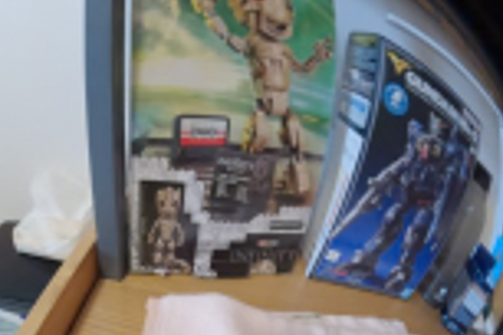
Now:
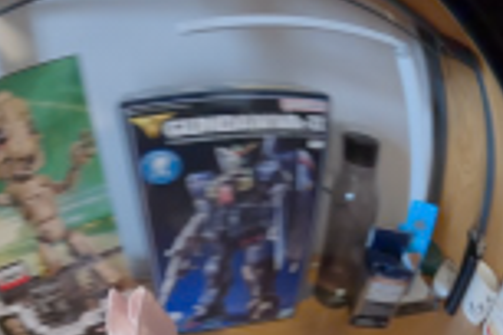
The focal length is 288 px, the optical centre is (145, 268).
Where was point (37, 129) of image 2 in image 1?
[292, 8]
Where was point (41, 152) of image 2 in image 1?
[290, 27]
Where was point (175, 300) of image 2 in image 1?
[344, 237]
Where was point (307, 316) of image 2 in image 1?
[416, 305]
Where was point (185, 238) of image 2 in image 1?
[388, 173]
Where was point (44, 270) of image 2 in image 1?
[246, 141]
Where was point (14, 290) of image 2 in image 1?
[199, 150]
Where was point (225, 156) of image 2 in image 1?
[432, 120]
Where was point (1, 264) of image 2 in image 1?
[198, 111]
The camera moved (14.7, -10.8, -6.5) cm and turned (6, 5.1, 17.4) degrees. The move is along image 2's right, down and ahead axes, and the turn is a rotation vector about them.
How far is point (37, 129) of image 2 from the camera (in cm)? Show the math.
Match in image 1: (292, 8)
Lens distortion: too large to triangulate
Estimated depth ≈ 23.6 cm
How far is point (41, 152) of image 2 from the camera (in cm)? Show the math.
Match in image 1: (290, 27)
Lens distortion: too large to triangulate
Estimated depth ≈ 24.8 cm
